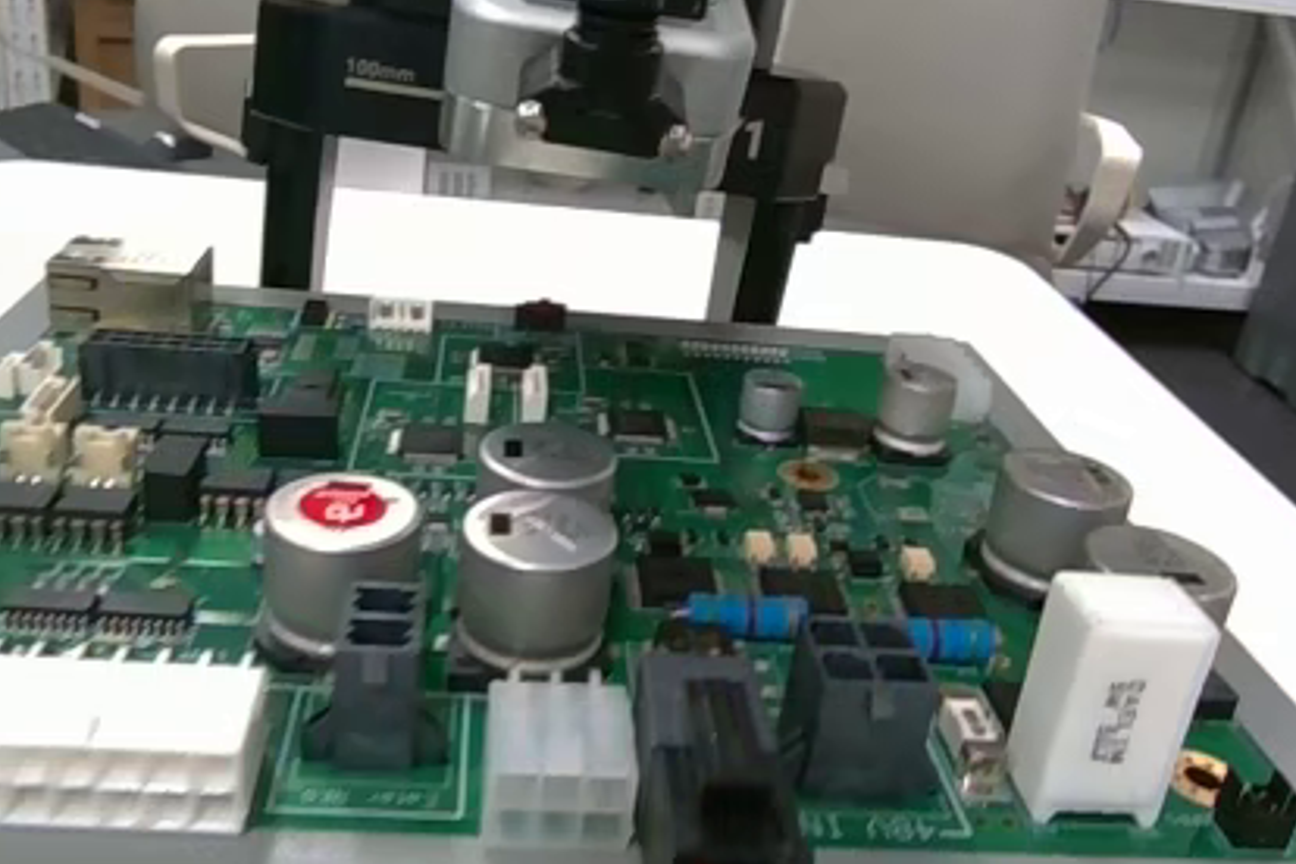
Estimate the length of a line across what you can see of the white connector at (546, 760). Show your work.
True span ≈ 1.4 cm
Endpoints: (486, 760), (633, 760)
Span in the image = 633 - 486 = 147 px
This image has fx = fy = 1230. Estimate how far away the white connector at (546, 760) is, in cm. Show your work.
Depth = focal length × true span / span in the image = 1230 × 1.4 / 147 = 11.7 cm
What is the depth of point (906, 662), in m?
0.130
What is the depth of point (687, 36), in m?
0.156
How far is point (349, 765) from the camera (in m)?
0.125
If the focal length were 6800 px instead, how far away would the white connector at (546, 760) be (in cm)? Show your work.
Depth = focal length × true span / span in the image = 6800 × 1.4 / 147 = 64.8 cm
